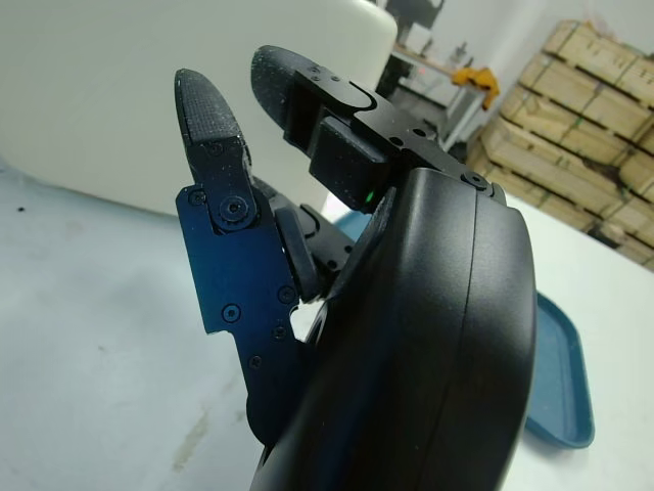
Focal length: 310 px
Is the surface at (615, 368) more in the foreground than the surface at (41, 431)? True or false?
false

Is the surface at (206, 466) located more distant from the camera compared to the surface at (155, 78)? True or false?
false

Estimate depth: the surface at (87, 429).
0.139 meters

